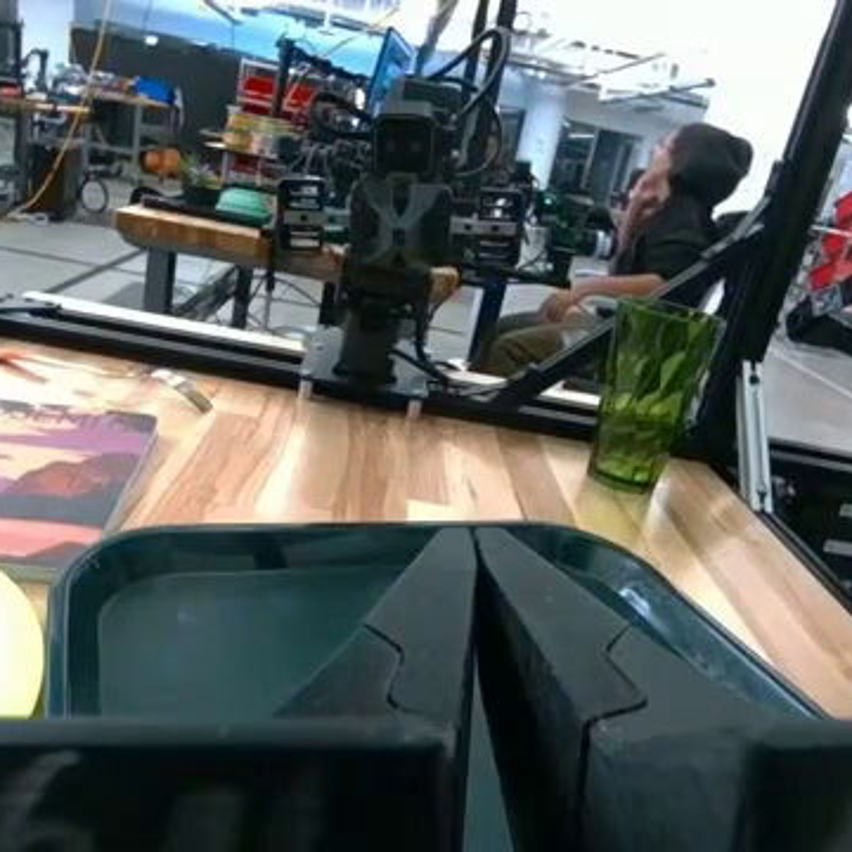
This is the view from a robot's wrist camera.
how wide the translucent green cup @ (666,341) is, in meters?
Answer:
0.071
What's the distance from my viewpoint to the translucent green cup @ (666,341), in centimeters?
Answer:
64.8
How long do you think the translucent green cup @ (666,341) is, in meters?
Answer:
0.162
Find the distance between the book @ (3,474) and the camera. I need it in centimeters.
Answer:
47.7
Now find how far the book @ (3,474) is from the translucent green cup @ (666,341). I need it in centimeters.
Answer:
51.2
